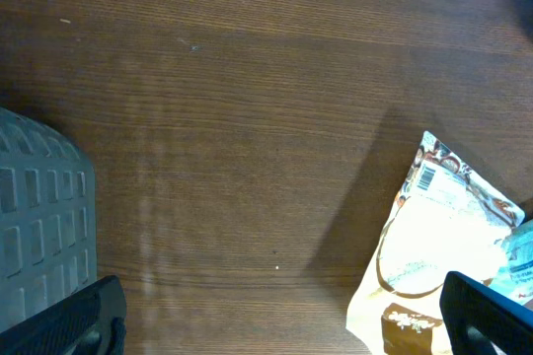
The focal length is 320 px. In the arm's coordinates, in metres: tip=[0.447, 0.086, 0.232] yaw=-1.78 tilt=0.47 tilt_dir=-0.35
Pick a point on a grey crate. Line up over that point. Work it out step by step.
Grey crate: pixel (31, 171)
Spot straight below the gripper: (268, 211)
Gap right in the image ≈ -0.161 m
Gap up in the image ≈ 0.037 m
Image right, in the arm's axes = (cos(yaw), sin(yaw)) = (cos(-1.78), sin(-1.78)) = (-0.208, -0.978)
Image up, in the arm's axes = (-sin(yaw), cos(yaw)) = (0.978, -0.208)
Move = gap right × image right + gap up × image up = -0.161 × (-0.208, -0.978) + 0.037 × (0.978, -0.208) = (0.070, 0.150) m
New position = tip + move = (0.447, 0.086) + (0.070, 0.150) = (0.517, 0.236) m
Distance to move = √(0.070² + 0.150²) = 0.166 m
Lined up before the move (within 0.02 m)? 0.166 ≥ 0.02, so no
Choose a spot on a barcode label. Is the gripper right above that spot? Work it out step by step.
Barcode label: pixel (427, 174)
Spot straight below the gripper: (268, 211)
Gap right in the image ≈ 0.160 m
Gap up in the image ≈ 0.040 m
Image right, in the arm's axes = (cos(yaw), sin(yaw)) = (cos(-1.78), sin(-1.78)) = (-0.208, -0.978)
Image up, in the arm's axes = (-sin(yaw), cos(yaw)) = (0.978, -0.208)
Move = gap right × image right + gap up × image up = 0.160 × (-0.208, -0.978) + 0.040 × (0.978, -0.208) = (0.006, -0.165) m
New position = tip + move = (0.447, 0.086) + (0.006, -0.165) = (0.453, -0.079) m
Distance to move = √(0.006² + (-0.165)²) = 0.165 m
Lined up (within 0.02 m)? 0.165 ≥ 0.02, so no
